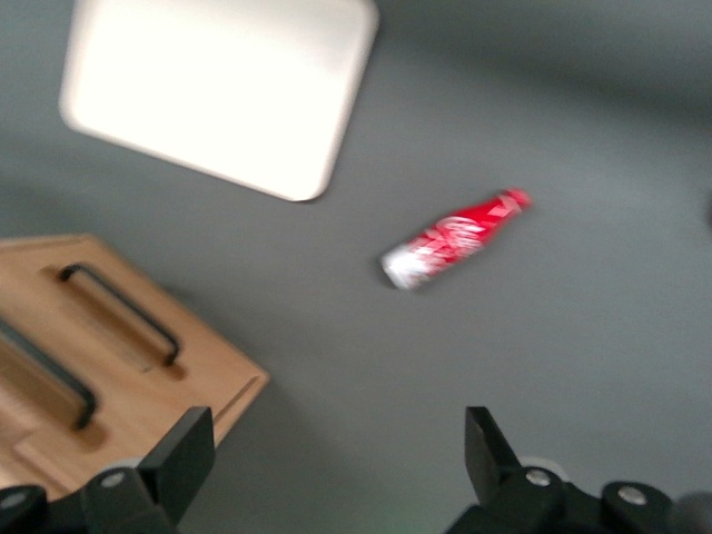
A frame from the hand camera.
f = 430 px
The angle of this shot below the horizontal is 79 deg.
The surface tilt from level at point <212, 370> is 89 deg.
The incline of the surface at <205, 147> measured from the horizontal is 1 deg.
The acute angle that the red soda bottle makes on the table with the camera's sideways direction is 33 deg.
